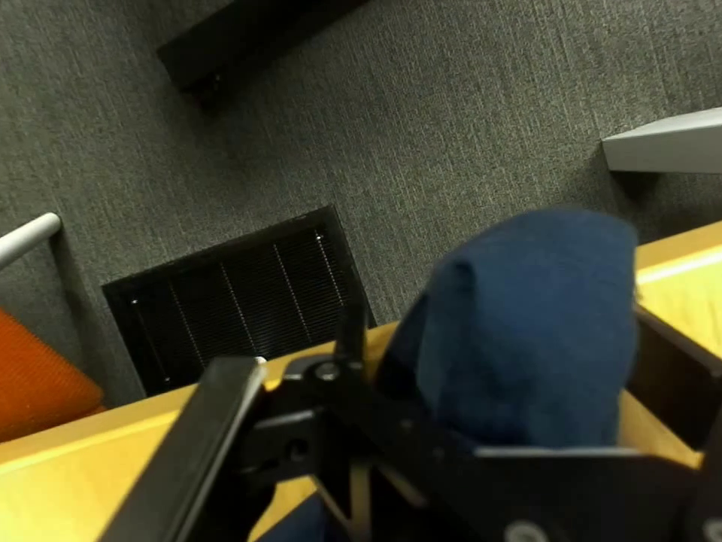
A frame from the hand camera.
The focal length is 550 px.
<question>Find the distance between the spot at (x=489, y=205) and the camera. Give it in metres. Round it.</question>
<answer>Roughly 0.92 metres.</answer>
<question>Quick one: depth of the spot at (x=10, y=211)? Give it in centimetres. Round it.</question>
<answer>Roughly 104 centimetres.</answer>
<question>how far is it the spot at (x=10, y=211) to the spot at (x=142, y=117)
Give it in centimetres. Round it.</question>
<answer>Somewhere around 31 centimetres.</answer>
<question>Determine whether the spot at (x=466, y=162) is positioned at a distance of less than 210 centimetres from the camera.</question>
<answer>yes</answer>
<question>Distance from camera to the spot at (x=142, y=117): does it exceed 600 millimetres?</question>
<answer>yes</answer>
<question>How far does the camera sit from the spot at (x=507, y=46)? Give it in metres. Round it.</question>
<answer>Looks like 0.86 metres.</answer>
